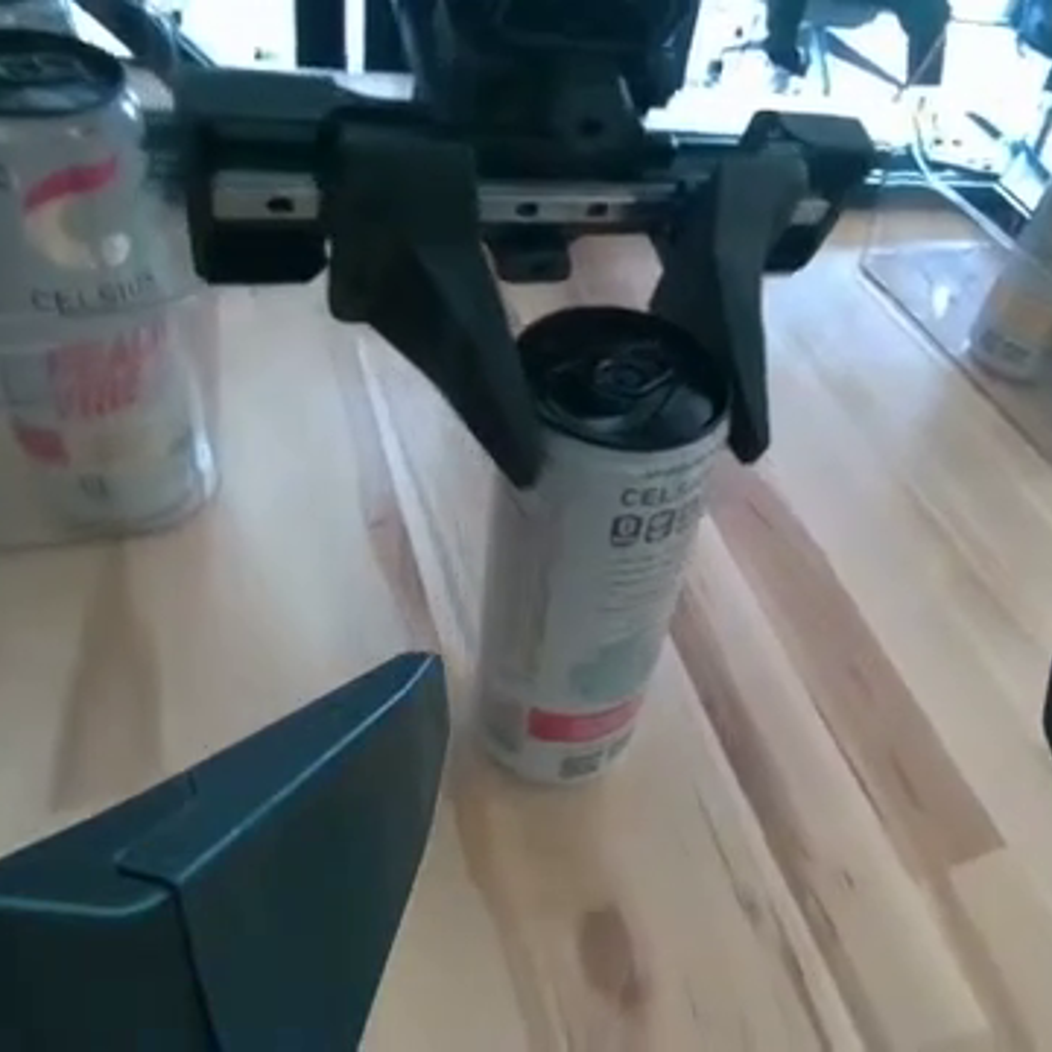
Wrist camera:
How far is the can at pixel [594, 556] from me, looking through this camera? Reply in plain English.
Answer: The z-distance from the camera to the can at pixel [594, 556] is 23.6 cm.
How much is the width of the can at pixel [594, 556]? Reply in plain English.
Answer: In reality, the can at pixel [594, 556] is 5.2 cm wide.
